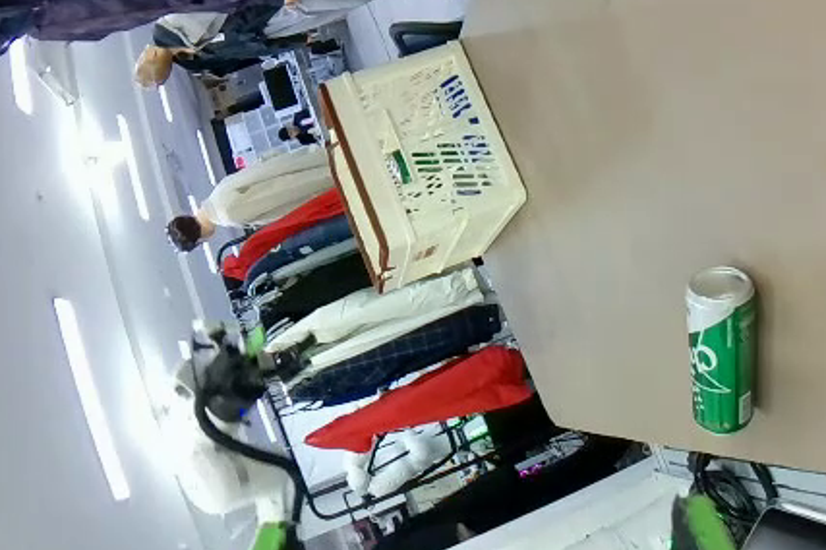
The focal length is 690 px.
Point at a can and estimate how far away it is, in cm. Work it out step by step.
Location: (720, 291)
Endpoints: (689, 350), (755, 350)
Size in pixels = 755 - 689 = 66 px
Physical size ~ 5.1 cm
Distance from the camera = focal length * physical size / size in pixels = 690 * 5.1 / 66 = 53.3 cm
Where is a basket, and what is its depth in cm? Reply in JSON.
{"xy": [422, 169], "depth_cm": 88.0}
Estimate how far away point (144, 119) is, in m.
5.417
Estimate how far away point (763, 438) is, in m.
0.566
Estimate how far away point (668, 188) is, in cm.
56.7
